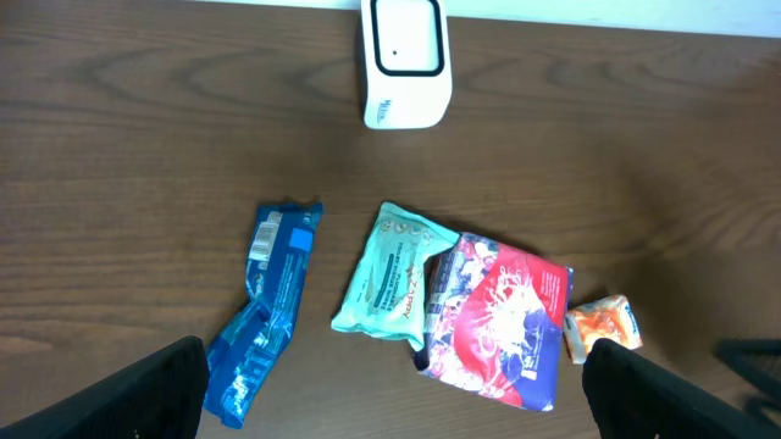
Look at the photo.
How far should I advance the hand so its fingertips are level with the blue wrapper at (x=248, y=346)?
Along where the gripper points, the separation between its tips and the blue wrapper at (x=248, y=346) is 0.158 metres.
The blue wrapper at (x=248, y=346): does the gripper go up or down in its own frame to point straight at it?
For pointing at the blue wrapper at (x=248, y=346), the required vertical shift in the gripper's frame is down.
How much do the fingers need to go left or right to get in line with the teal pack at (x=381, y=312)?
For the fingers to line up with the teal pack at (x=381, y=312), the hand should shift 0.010 metres left.
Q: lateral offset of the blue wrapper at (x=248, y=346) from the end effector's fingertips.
The sideways correction needed to align the end effector with the blue wrapper at (x=248, y=346) is 0.111 metres left.
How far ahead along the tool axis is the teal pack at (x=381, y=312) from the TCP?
The fingertips would come level with the teal pack at (x=381, y=312) after a forward move of 0.195 metres.
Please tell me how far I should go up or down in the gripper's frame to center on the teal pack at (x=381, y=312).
For the arm to point straight at the teal pack at (x=381, y=312), its up/down shift in the gripper's frame is 0.145 metres down.
